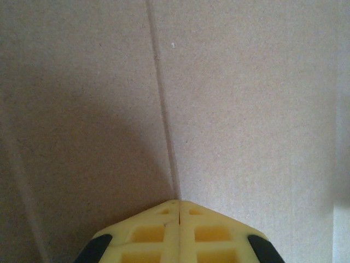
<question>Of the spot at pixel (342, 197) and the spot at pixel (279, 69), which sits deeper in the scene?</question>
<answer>the spot at pixel (342, 197)</answer>
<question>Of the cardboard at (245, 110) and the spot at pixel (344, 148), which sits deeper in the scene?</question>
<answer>the spot at pixel (344, 148)</answer>
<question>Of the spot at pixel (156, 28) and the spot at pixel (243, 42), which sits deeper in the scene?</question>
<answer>the spot at pixel (243, 42)</answer>
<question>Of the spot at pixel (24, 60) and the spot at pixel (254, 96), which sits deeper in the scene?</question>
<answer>the spot at pixel (254, 96)</answer>
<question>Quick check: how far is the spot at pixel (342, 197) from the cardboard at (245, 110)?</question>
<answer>0.166 m</answer>
